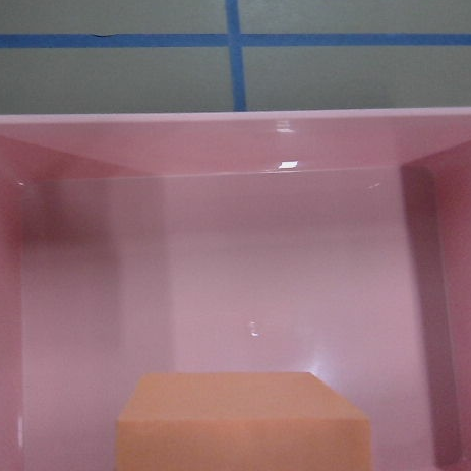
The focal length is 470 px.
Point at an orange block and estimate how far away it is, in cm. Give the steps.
Position in the image: (219, 420)
Endpoints: (118, 422), (368, 422)
Span in the image = 368 - 118 = 250 px
Physical span ≈ 6.2 cm
Distance = focal length * physical span / span in the image = 470 * 6.2 / 250 = 11.7 cm
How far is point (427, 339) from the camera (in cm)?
34.9
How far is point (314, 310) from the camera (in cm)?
33.8
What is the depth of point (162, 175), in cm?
33.2
